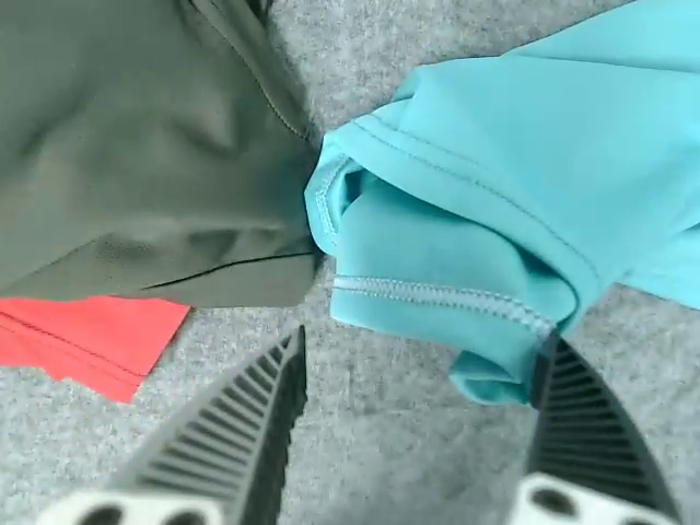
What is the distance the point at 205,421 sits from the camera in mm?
93

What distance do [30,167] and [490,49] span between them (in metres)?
0.198

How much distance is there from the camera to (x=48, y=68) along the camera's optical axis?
17.6 cm

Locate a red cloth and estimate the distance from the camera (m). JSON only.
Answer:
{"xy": [89, 340], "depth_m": 0.218}

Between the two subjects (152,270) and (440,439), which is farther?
(440,439)

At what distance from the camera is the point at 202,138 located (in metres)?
0.193

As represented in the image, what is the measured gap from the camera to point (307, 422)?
0.821 ft

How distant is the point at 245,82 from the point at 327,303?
0.108 m

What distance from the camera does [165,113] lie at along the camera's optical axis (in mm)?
188

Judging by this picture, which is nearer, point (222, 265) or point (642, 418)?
point (222, 265)

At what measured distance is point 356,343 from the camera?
24.8 cm

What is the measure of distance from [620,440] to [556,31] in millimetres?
207

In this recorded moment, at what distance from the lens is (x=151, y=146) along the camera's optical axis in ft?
0.605

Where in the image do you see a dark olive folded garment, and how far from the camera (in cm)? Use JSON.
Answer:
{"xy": [132, 143], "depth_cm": 18.2}

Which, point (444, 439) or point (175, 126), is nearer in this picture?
point (175, 126)

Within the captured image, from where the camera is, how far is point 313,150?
0.232 meters

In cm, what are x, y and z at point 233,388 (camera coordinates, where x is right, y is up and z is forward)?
(-2.4, -2.6, 10.3)

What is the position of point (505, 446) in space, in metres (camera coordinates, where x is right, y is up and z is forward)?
(0.084, -0.096, 0.263)

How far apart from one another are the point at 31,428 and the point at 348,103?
8.77 inches
